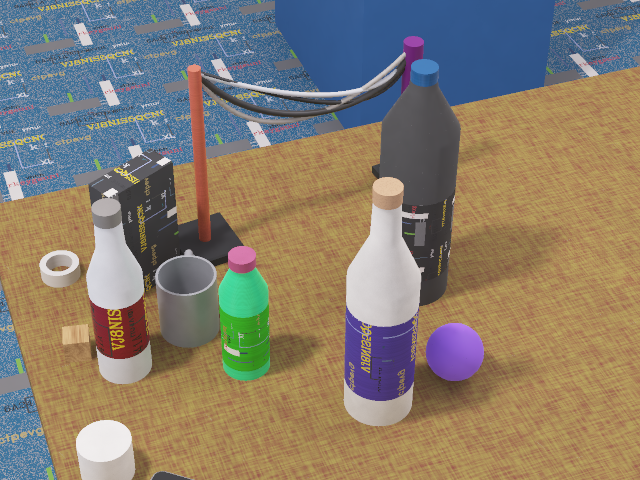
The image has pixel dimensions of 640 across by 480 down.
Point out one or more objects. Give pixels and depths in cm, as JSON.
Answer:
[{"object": "bottle", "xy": [117, 300], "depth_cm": 142.9}, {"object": "cylinder", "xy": [105, 451], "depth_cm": 137.3}]

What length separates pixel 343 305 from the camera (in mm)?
1612

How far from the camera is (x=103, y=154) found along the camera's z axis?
289.6 centimetres

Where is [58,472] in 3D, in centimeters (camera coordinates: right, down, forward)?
(-27.5, 24.4, 141.3)

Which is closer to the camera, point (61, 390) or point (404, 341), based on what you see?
point (404, 341)

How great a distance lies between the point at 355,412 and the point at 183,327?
22.4cm

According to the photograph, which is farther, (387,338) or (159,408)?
(159,408)

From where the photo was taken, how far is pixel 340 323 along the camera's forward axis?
5.209 ft

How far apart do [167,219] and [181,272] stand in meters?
0.07

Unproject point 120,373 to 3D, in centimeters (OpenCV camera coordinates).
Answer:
(-22.2, 14.9, 149.9)

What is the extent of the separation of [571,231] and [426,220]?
28.0 centimetres

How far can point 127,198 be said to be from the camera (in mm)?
1522

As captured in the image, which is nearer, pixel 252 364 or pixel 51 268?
pixel 252 364

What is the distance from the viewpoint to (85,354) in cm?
153.2

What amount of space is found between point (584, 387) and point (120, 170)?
22.85 inches

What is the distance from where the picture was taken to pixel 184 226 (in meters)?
1.70

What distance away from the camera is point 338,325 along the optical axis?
1585 mm

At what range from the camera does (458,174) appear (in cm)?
181.0
